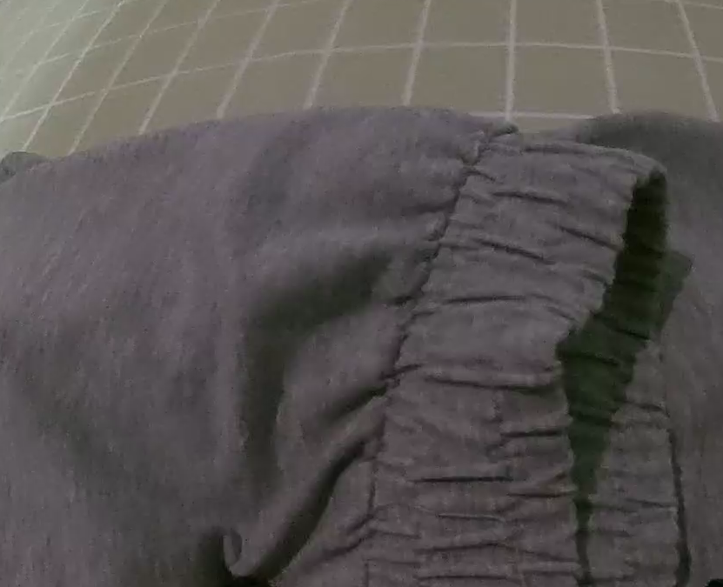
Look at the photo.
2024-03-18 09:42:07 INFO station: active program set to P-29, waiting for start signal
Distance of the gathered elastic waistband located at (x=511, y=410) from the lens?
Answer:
10.7 centimetres
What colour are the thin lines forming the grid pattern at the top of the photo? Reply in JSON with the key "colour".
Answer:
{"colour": "white"}
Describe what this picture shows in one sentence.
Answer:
A greyish-purple garment with a gathered elastic band lies on a greenish surface with a pale grid pattern.
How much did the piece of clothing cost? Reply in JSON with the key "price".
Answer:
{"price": "can't tell from the photo"}
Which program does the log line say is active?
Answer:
Program P-29
